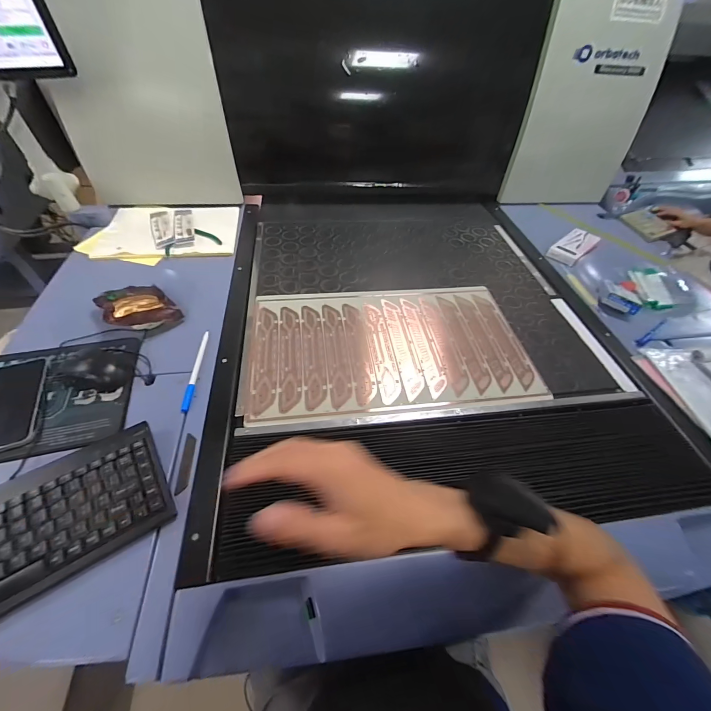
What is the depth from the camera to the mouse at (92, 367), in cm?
52.6
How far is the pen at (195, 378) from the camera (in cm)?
55.2
